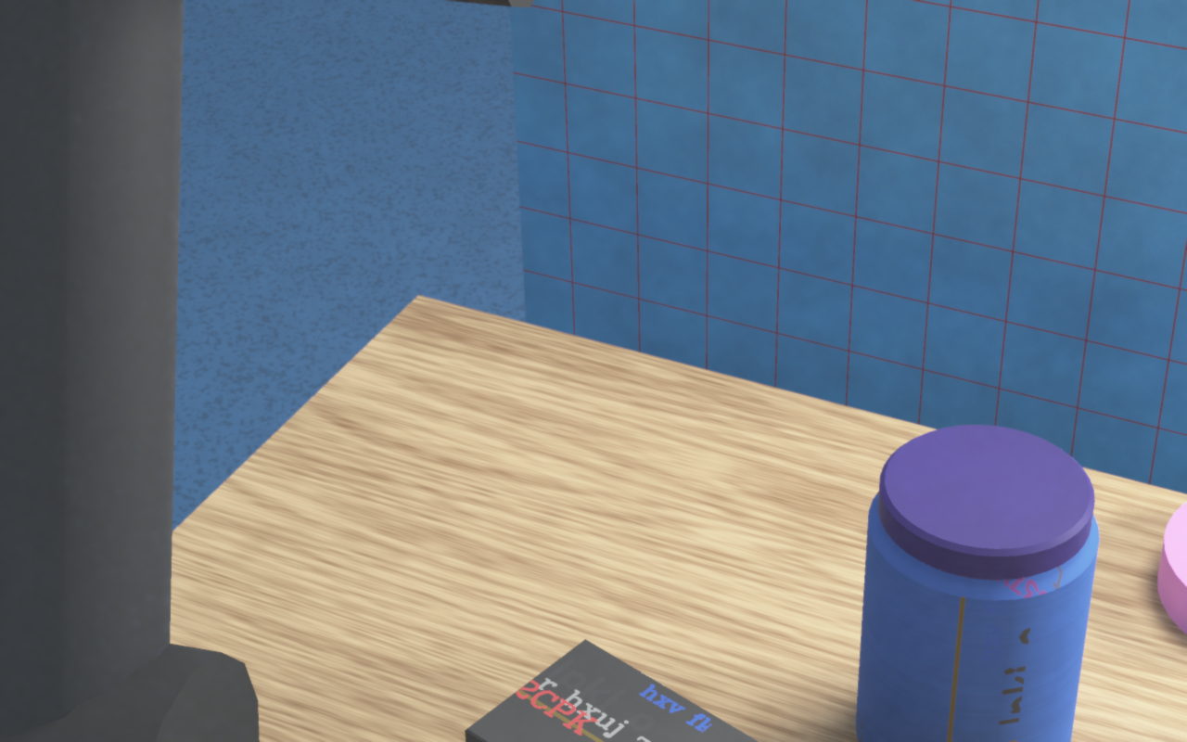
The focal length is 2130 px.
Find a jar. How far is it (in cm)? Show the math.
Position in the image: (976, 590)
Edge pixels: (865, 579), (1091, 593)
Apparent size = sqrt((1091 - 865)**2 + (593 - 579)**2) = 226 px
Physical size ~ 8.5 cm
Depth = focal length * physical size / apparent size = 2130 * 8.5 / 226 = 80.1 cm
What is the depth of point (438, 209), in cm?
278.9
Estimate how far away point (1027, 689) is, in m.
0.816
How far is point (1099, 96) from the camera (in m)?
1.086
